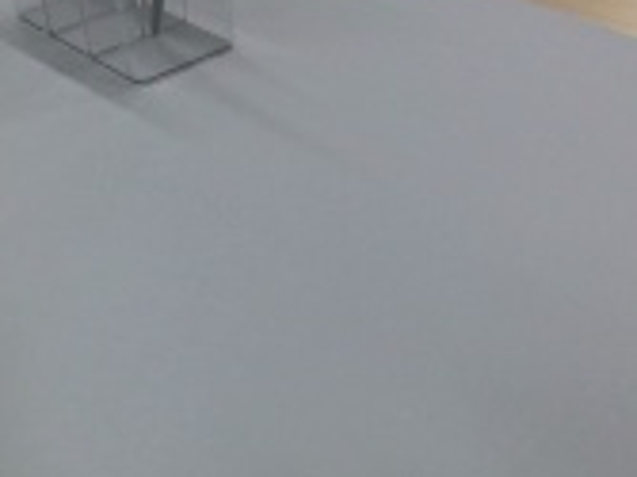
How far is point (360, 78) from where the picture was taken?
approximately 37.9cm

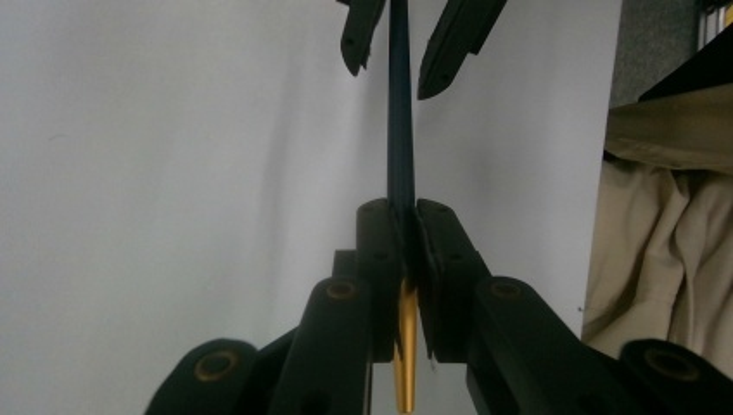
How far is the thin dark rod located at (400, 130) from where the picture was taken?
approximately 9.4cm

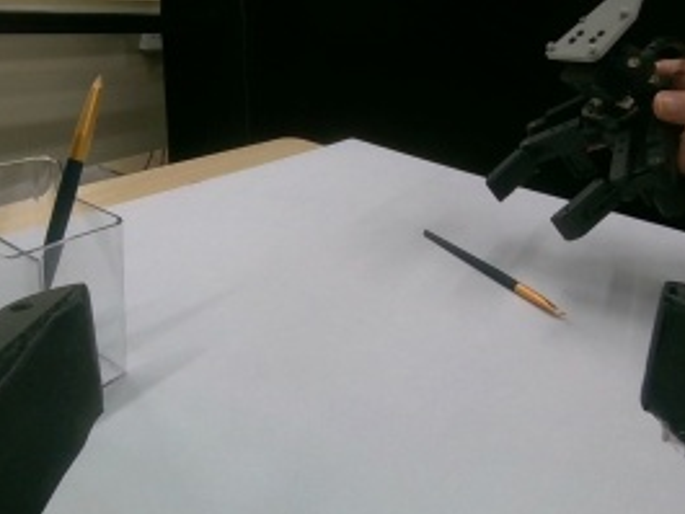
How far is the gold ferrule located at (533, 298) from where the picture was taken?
approximately 41.5cm

